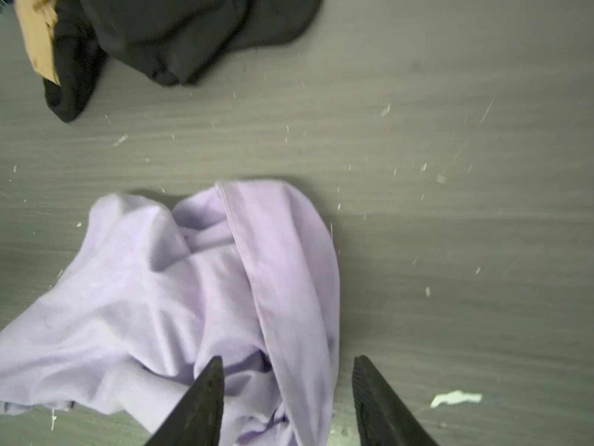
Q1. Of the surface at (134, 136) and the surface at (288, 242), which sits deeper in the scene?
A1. surface at (134, 136)

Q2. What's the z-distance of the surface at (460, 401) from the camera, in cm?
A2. 18.2

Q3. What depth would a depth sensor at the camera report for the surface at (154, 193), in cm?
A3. 30.1

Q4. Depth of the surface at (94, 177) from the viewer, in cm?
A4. 33.2

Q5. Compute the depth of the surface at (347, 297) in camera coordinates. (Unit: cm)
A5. 22.0

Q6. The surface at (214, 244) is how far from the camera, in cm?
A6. 22.3

